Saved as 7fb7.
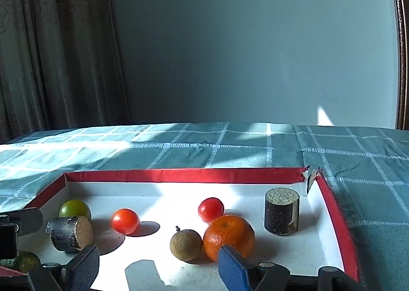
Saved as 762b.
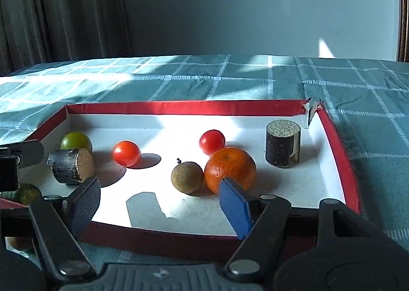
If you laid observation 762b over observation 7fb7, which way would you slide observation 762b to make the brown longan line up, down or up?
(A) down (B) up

A

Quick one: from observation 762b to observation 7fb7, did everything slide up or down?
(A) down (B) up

A

